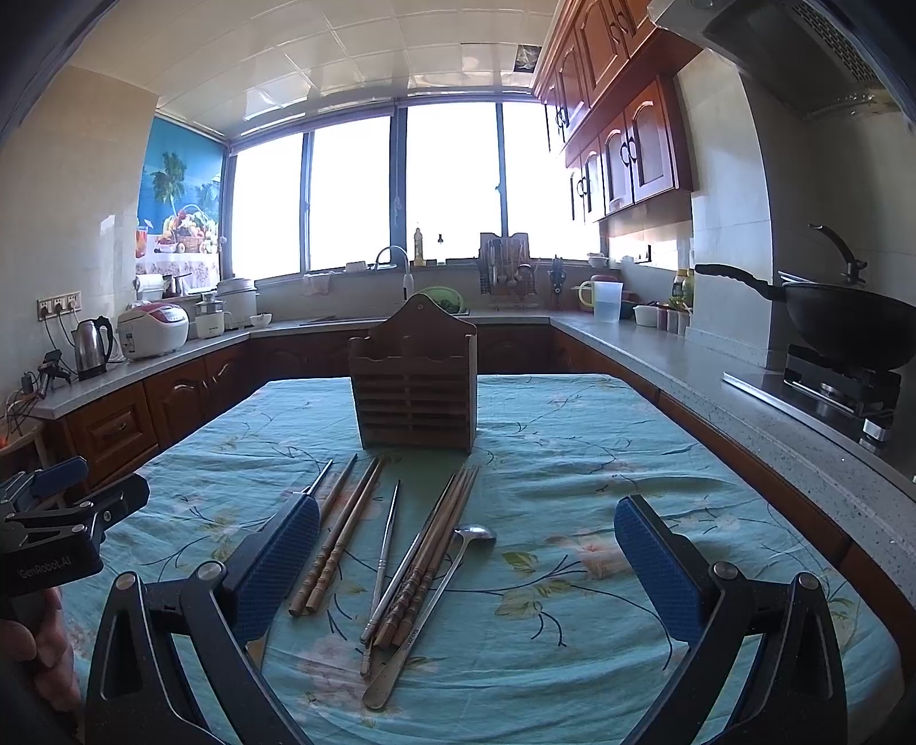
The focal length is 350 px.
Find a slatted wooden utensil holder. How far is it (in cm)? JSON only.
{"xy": [415, 365], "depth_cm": 39.6}
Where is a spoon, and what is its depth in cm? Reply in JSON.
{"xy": [379, 689], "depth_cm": 13.7}
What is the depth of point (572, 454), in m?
0.397
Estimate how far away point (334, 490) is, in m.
0.330
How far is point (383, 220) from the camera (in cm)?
201.5
